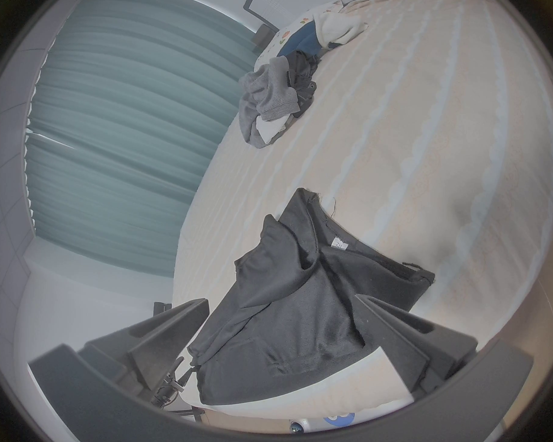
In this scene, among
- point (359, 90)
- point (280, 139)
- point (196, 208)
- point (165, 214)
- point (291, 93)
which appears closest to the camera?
point (359, 90)

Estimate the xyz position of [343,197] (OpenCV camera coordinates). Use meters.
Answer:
(0.080, -0.029, 0.179)

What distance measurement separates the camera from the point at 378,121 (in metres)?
0.158

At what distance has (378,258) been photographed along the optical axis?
0.126 metres

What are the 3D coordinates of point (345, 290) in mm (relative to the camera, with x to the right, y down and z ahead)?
(66, 67, 135)

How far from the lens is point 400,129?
0.134 m

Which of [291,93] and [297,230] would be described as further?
[291,93]

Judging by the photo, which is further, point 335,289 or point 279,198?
point 279,198

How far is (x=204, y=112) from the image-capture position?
1.179 m

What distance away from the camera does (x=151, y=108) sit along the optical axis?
95.4cm

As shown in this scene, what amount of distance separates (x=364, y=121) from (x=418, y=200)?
0.444 feet

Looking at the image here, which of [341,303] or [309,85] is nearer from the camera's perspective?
[341,303]

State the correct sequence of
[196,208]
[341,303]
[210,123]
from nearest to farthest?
[341,303] → [196,208] → [210,123]

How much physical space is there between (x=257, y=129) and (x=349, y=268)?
0.390 meters

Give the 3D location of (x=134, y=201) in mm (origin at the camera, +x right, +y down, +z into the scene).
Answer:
(-1581, -220, 1362)

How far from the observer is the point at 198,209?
92.9cm

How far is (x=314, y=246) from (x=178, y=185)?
1755 mm

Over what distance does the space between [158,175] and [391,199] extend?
1847mm

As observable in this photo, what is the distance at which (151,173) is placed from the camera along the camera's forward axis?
4.249ft

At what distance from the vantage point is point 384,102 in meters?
0.154

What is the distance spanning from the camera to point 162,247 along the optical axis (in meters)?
1.855

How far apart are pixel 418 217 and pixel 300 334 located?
0.166 m

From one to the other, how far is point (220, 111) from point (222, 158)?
2.654ft
